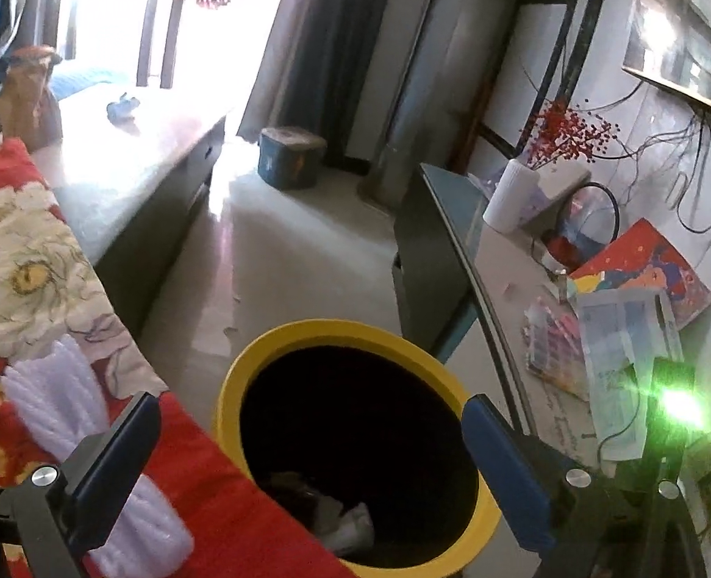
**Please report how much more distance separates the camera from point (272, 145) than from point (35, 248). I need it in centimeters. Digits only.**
142.1

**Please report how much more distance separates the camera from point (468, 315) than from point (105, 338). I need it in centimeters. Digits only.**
55.4

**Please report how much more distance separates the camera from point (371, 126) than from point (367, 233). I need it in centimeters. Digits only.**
29.0

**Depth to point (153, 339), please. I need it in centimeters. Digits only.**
90.2

